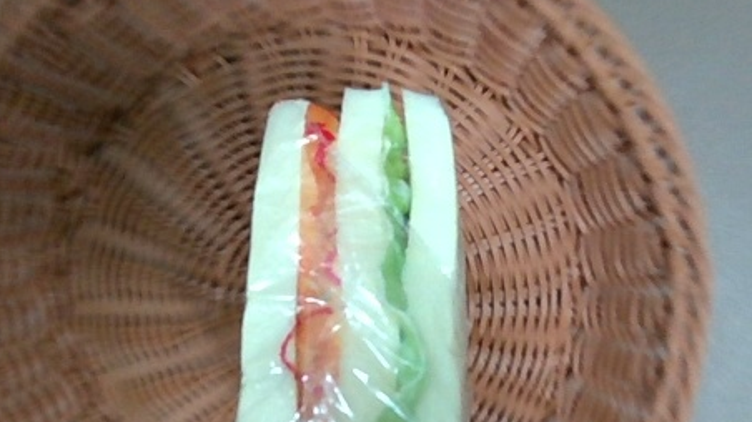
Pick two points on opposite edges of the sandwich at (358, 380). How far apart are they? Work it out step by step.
Real size ~ 4.2 cm
Edges: (241, 374), (461, 386)
Size in pixels = sqrt((461 - 241)**2 + (386 - 374)**2) = 220 px
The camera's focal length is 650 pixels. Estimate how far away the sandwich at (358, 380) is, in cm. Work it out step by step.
Depth = focal length * real size / size in pixels = 650 * 4.2 / 220 = 12.4 cm
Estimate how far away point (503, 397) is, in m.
0.272
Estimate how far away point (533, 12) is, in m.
0.216
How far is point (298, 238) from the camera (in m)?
0.131
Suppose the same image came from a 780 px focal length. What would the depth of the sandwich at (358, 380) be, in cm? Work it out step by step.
Depth = focal length * real size / size in pixels = 780 * 4.2 / 220 = 14.9 cm
